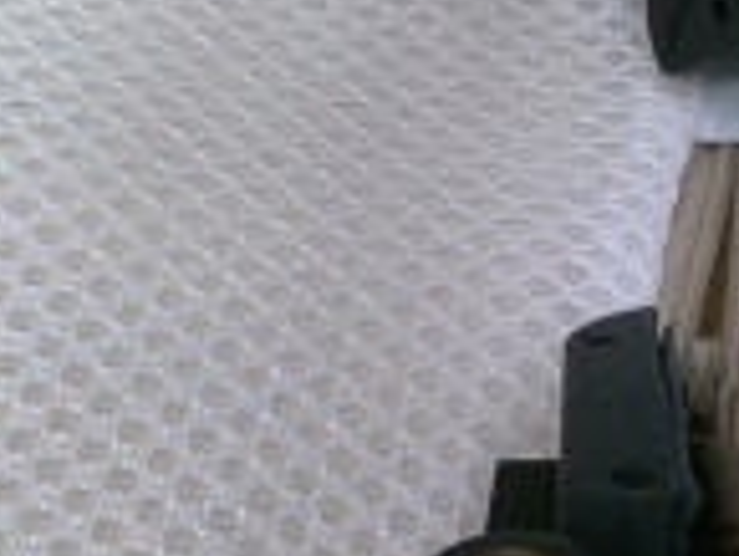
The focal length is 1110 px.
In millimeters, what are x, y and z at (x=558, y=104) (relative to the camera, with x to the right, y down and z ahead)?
(24, -21, 138)

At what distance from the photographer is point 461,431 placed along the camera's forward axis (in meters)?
0.12

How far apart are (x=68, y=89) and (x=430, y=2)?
0.04m

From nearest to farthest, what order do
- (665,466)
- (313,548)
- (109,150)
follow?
1. (665,466)
2. (313,548)
3. (109,150)

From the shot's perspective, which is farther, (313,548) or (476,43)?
(476,43)

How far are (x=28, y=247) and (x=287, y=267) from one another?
28 millimetres

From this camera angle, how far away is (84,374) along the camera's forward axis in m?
0.13

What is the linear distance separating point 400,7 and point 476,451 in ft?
0.20

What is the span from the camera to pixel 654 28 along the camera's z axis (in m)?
0.13

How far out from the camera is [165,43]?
14.7 cm

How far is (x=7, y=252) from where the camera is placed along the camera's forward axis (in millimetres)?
134

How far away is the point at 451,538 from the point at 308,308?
0.03 m

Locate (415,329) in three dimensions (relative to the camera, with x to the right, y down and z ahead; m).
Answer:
(0.006, 0.006, 0.125)

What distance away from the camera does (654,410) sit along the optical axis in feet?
0.25

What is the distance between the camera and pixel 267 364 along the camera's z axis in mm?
125

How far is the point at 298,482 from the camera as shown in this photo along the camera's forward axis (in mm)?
118

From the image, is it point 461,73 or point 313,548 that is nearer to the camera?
point 313,548

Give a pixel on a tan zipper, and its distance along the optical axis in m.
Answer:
(726, 242), 0.124 m
